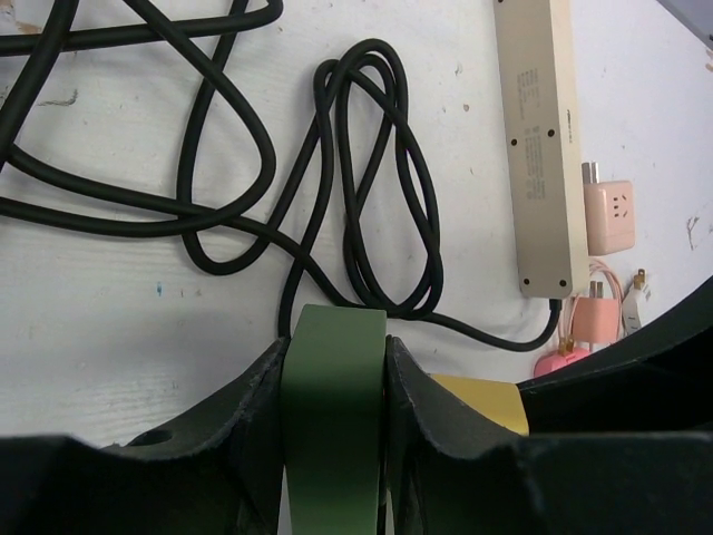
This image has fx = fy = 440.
distance camera to point [407, 363] = 0.116 m
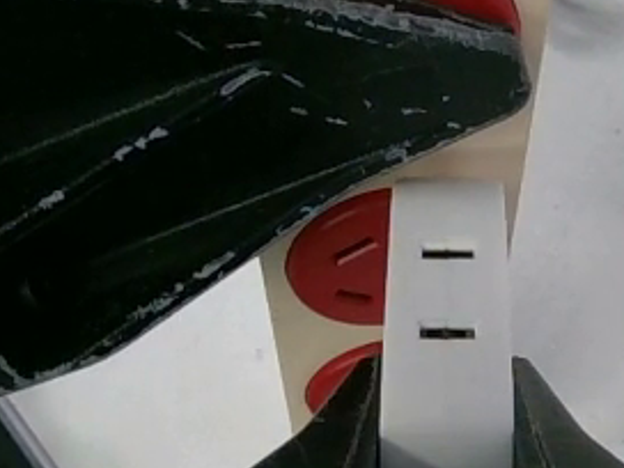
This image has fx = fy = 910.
distance camera to point [386, 219] = 0.140 m
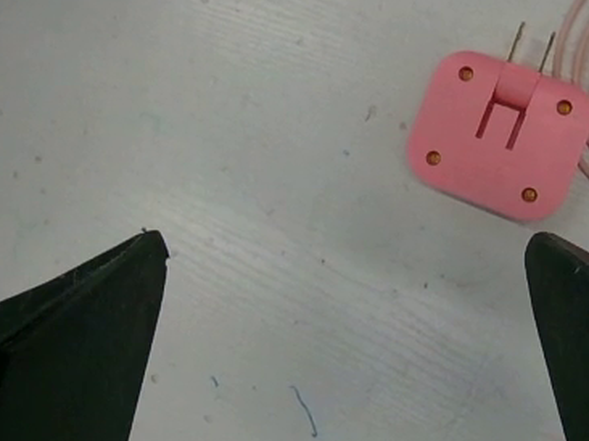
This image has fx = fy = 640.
distance camera to point [240, 221] = 0.294 m
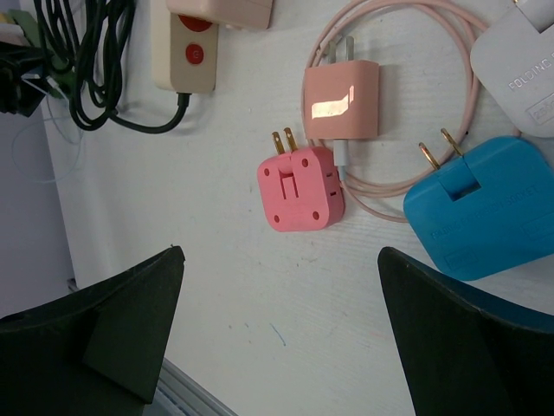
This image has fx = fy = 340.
distance camera to point [413, 211] = 0.177 m
